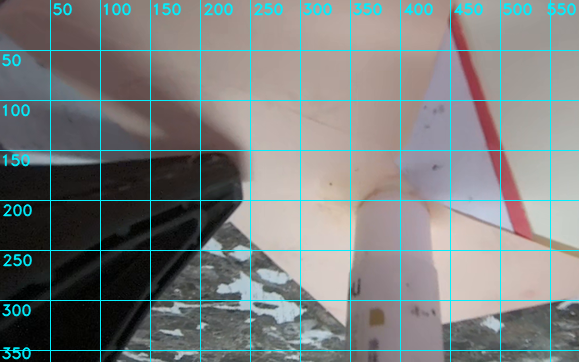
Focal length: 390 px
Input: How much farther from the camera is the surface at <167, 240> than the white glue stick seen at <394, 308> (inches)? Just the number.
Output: 0.8
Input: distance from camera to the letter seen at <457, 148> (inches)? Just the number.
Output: 3.7
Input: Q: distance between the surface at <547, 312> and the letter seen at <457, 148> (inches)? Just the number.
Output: 3.8
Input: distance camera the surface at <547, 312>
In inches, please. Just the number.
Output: 5.5
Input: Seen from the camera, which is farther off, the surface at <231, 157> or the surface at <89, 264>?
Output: surface at <231, 157>
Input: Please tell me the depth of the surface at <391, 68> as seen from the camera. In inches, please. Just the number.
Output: 3.3
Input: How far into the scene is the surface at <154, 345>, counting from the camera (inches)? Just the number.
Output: 9.2
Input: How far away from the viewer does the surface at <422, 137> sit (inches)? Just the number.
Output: 3.7
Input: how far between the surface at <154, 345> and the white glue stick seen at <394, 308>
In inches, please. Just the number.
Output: 7.0
